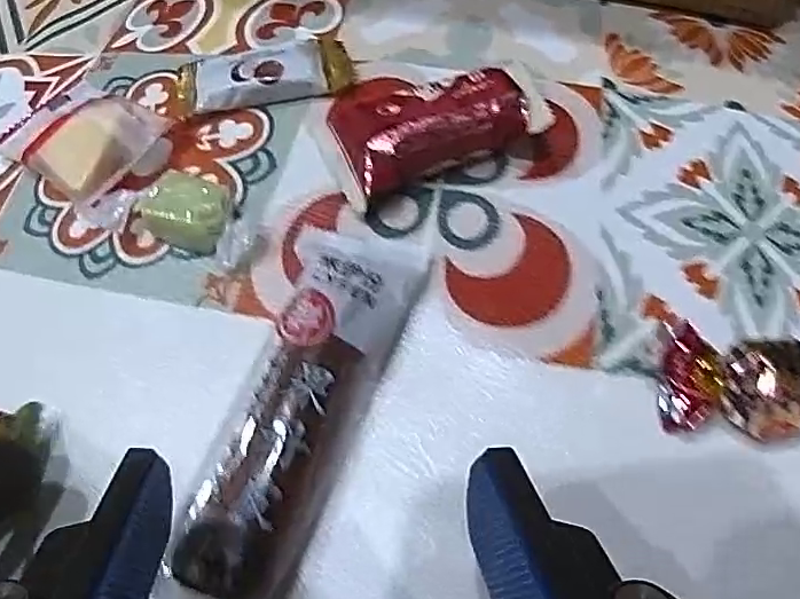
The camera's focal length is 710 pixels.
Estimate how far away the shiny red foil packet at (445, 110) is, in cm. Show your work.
Real size ≈ 5.3 cm
Edge pixels: (338, 153), (517, 82)
Size in the image = √((517 − 338)² + (153 − 82)²) = 193 px
Depth = focal length × real size ÷ size in the image = 710 × 5.3 ÷ 193 = 19.5 cm
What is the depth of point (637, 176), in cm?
18.4
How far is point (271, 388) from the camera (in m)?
0.151
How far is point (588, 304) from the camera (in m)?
0.166
